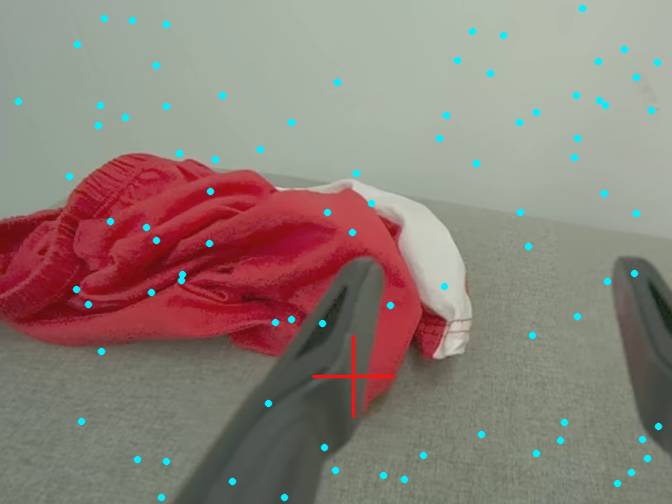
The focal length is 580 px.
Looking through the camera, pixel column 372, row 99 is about 0.619 meters away.
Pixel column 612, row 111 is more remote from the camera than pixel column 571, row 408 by 0.308 meters.
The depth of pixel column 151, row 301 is 0.272 meters.
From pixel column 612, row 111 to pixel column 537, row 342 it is 0.378 meters.
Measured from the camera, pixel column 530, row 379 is 0.261 meters away.
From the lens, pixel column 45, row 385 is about 0.278 meters away.
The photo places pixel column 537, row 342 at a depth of 0.283 meters.
